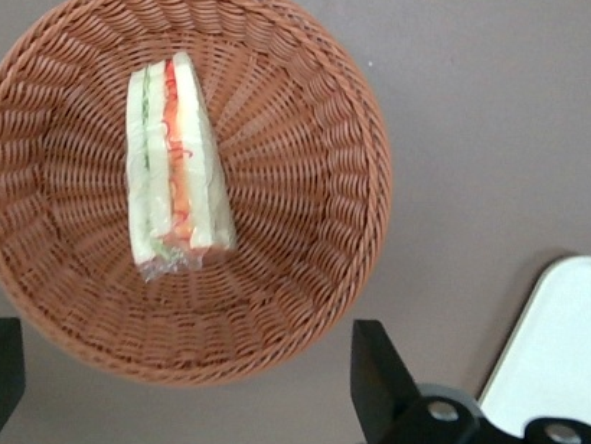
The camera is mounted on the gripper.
### Where would you grab the sandwich, its left or right side, to pull it in toward the middle of the image?
right

### Where would the sandwich land, bottom or top, once the image is given a quarter-turn clockwise?
top

